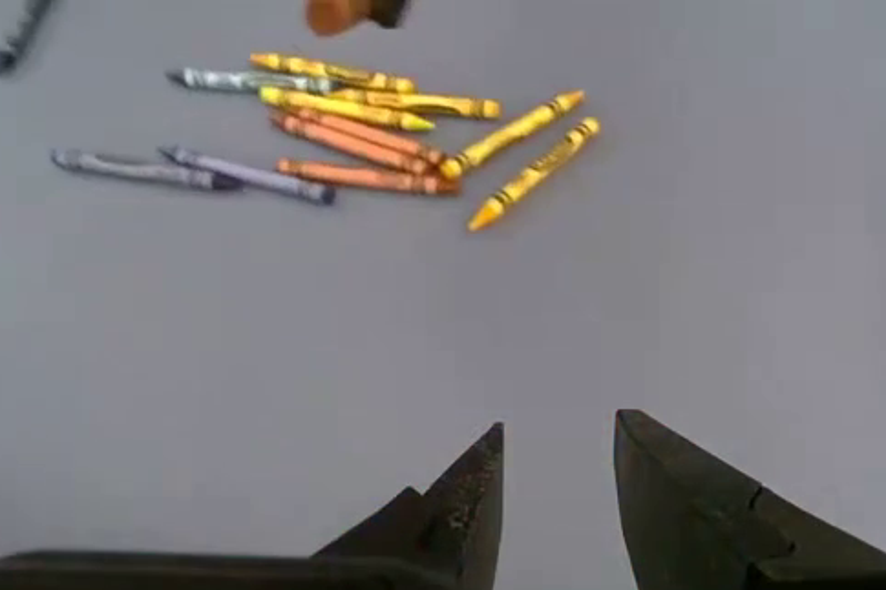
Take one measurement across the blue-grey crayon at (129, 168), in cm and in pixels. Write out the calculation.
Actual size: about 9.6 cm
Edge pixels: (52, 157), (242, 184)
Size in the image = sqrt((242 - 52)^2 + (184 - 157)^2) = 192 px
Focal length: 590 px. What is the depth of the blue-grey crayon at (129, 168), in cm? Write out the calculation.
Distance from the camera = focal length * actual size / size in the image = 590 * 9.6 / 192 = 29.5 cm
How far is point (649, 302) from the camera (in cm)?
26.5
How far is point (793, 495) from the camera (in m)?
0.23
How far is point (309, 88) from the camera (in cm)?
31.2
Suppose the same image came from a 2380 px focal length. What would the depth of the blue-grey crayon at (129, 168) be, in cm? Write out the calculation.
Distance from the camera = focal length * actual size / size in the image = 2380 * 9.6 / 192 = 119.0 cm
